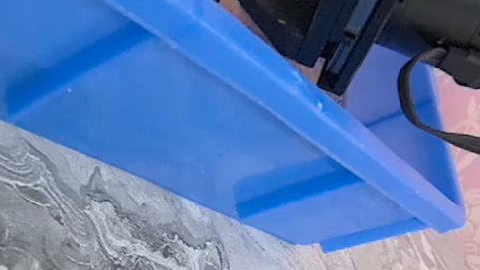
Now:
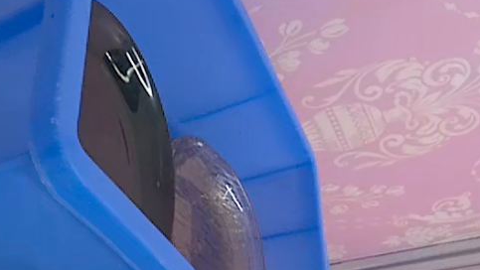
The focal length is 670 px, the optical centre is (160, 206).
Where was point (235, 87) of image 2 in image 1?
out of view
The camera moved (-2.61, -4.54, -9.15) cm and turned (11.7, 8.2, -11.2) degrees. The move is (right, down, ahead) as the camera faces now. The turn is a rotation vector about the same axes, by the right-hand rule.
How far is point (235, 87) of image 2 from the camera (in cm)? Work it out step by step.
Match in image 1: out of view, so can't triangulate
Estimated depth ≈ 51.4 cm
